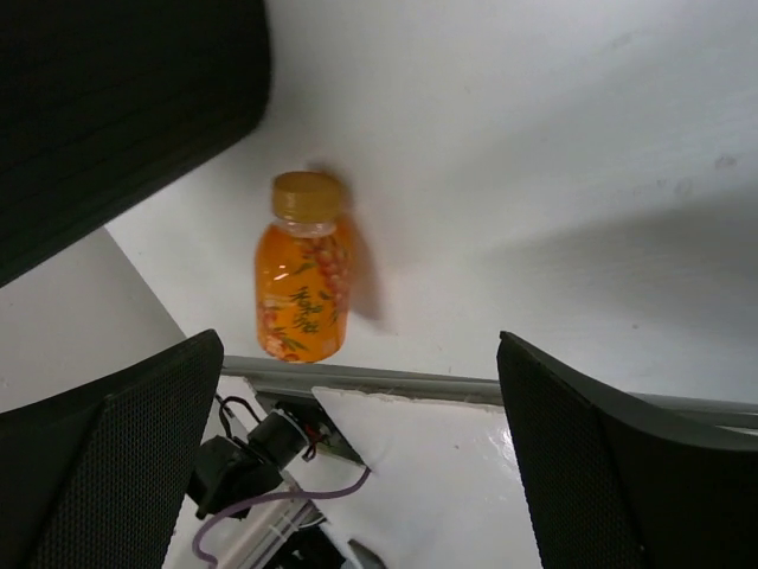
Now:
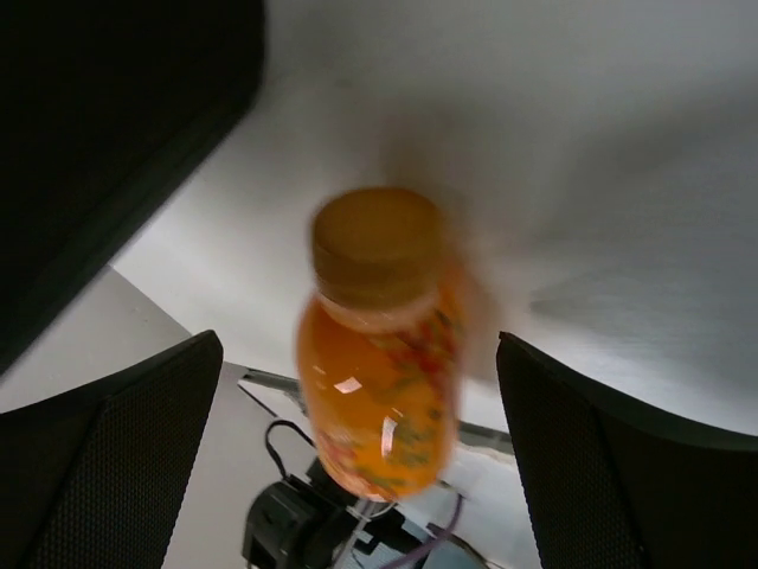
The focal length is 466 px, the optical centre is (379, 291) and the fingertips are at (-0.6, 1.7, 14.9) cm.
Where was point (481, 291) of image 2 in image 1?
[363, 244]
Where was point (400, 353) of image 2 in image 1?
[307, 250]
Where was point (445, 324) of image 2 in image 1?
[334, 244]
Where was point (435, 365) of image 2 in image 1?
[325, 263]
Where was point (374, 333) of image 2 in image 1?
[296, 237]
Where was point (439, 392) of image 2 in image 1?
[326, 280]
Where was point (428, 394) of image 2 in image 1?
[319, 280]
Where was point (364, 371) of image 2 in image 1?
[288, 259]
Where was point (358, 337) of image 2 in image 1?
[288, 240]
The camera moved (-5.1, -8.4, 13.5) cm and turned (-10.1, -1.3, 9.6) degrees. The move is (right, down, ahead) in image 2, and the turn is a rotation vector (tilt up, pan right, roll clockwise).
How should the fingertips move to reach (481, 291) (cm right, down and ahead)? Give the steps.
Match in image 1: (363, 244)
Lens distortion: small
Corrected for the turn = (363, 244) rotated by (10.1, 1.3, -9.6) degrees = (358, 162)
Shift in y = 162 - 291 = -129 px
Pixels from centre = 162 - 291 = -129 px
Depth = (focal length * move down - pixels from centre * move ahead) / shift = (466 * (-8.4) - (-129) * 13.5) / (-129) = (-3914.4 - (-1741.5)) / (-129) = -2172.9 / (-129) = 16.8 cm
Right of the camera = (x - centre x) * depth / focal length = (481 - 379) * 16.8 / 466 = 3.7 cm
Down from the camera = (y - centre y) * depth / focal length = (291 - 291) * 16.8 / 466 = 0.0 cm
Offset = (right, down, depth) - fingertips = (3.7, 0.0, 16.8) - (-0.6, 1.7, 14.9) = (4.3, -1.7, 1.9) cm
Between the fingers? no
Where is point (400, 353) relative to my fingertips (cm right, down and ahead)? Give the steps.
Match in image 1: (307, 250)
Lens distortion: small
Corrected for the turn = (307, 250) rotated by (10.1, 1.3, -9.6) degrees = (303, 178)
Shift in y = 178 - 353 = -175 px
Pixels from centre = 178 - 291 = -113 px
Depth = (focal length * move down - pixels from centre * move ahead) / shift = (466 * (-8.4) - (-113) * 13.5) / (-175) = (-3914.4 - (-1525.5)) / (-175) = -2388.9 / (-175) = 13.7 cm
Right of the camera = (x - centre x) * depth / focal length = (400 - 379) * 13.7 / 466 = 0.6 cm
Down from the camera = (y - centre y) * depth / focal length = (353 - 291) * 13.7 / 466 = 1.8 cm
Offset = (right, down, depth) - fingertips = (0.6, 1.8, 13.7) - (-0.6, 1.7, 14.9) = (1.2, 0.1, -1.2) cm
Between the fingers? yes
